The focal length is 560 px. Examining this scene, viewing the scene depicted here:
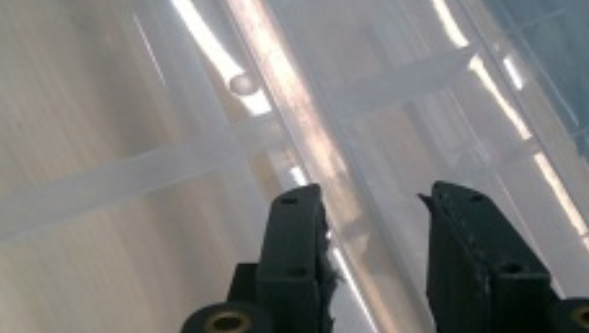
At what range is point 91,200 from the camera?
27.8cm

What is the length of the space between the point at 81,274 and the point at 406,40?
0.230 metres

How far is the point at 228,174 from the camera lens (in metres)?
0.296

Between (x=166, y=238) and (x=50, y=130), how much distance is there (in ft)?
0.262

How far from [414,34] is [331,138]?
0.310ft

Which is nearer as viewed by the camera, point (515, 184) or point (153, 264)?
point (153, 264)

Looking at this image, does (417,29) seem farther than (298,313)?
Yes

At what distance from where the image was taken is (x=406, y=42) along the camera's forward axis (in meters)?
0.351

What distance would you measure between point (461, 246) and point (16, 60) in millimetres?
280

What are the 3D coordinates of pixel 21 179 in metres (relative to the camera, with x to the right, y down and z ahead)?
(-0.129, 0.006, 0.276)

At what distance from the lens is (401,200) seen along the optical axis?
1.023 ft

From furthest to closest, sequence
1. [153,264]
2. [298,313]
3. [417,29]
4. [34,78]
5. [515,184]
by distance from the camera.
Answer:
1. [417,29]
2. [515,184]
3. [34,78]
4. [153,264]
5. [298,313]

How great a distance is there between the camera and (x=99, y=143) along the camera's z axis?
0.289 m

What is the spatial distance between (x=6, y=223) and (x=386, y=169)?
194mm

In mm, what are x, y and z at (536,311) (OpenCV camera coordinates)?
(32, 19, 72)

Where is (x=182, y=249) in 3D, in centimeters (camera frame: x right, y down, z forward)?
(-5.4, 4.1, 27.7)

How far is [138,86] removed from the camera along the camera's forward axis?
1.000 ft

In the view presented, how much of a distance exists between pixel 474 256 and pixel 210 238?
216mm

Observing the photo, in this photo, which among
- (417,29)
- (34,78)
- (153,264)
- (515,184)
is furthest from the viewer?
(417,29)

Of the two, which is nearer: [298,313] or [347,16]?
[298,313]

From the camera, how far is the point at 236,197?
29.2 cm

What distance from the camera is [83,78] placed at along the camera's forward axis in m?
0.301

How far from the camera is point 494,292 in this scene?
72 millimetres
